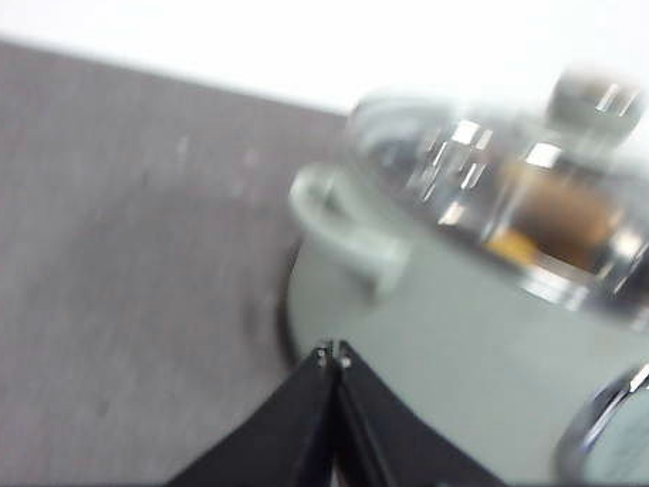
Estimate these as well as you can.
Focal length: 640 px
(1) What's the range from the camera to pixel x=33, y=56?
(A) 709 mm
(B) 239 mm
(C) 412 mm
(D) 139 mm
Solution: A
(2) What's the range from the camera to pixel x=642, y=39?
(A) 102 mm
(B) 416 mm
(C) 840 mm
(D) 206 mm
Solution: C
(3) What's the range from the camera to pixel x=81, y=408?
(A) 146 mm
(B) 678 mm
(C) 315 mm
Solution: C
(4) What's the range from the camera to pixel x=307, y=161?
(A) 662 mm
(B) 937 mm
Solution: A
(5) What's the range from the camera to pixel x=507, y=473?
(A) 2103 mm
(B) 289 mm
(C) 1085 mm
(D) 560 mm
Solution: B
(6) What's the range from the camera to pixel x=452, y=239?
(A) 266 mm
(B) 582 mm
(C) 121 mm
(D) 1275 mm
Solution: A
